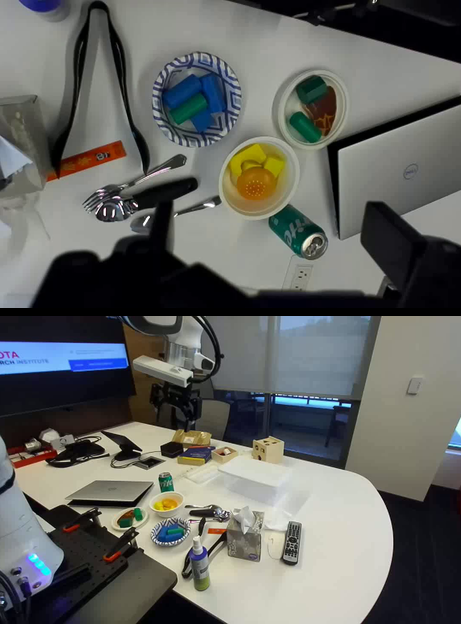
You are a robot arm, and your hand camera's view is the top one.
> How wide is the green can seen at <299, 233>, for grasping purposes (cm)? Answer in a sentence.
The true width of the green can seen at <299, 233> is 6.4 centimeters.
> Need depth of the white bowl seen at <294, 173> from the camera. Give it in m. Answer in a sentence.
The white bowl seen at <294, 173> sits 0.640 meters from the camera.
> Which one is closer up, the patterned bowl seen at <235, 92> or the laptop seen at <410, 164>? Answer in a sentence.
In the depth comparison of the patterned bowl seen at <235, 92> and the laptop seen at <410, 164>, the closer one is the patterned bowl.
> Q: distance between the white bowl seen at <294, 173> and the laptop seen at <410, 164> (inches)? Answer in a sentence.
From the white bowl seen at <294, 173> to the laptop seen at <410, 164> it is 11.0 inches.
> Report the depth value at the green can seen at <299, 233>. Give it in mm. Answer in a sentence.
In this image, the depth of the green can seen at <299, 233> is roughly 629 millimeters.
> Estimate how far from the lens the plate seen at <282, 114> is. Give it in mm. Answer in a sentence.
The plate seen at <282, 114> lies at roughly 643 millimeters from the camera.
